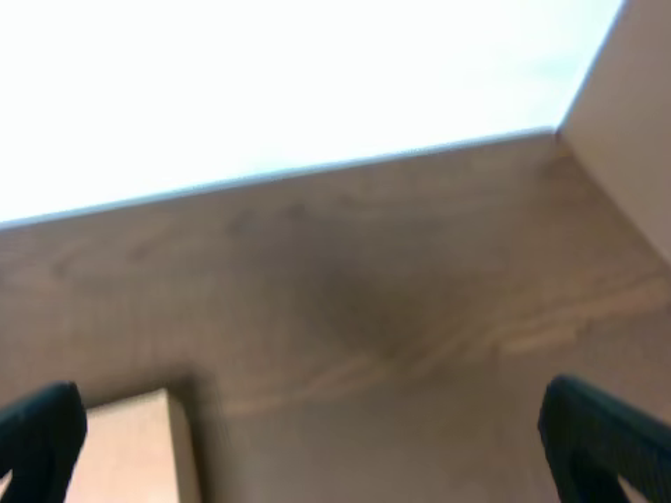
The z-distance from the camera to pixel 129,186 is 64.5 cm.
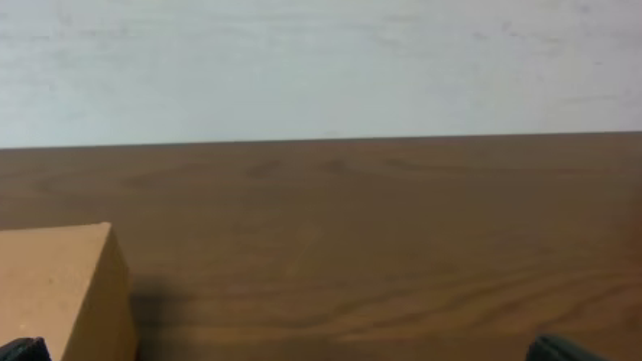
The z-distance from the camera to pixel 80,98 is 56.9 cm.
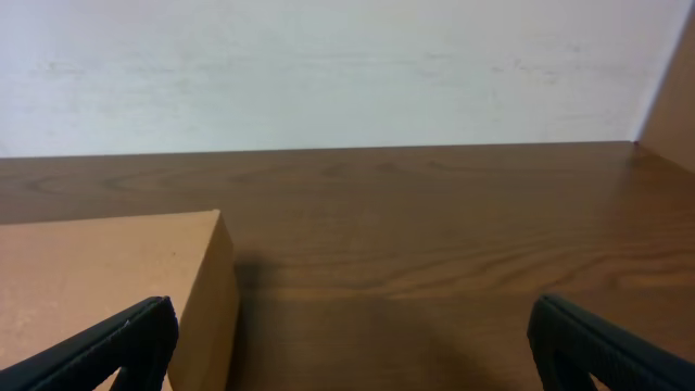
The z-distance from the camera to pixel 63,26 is 51.5 cm.
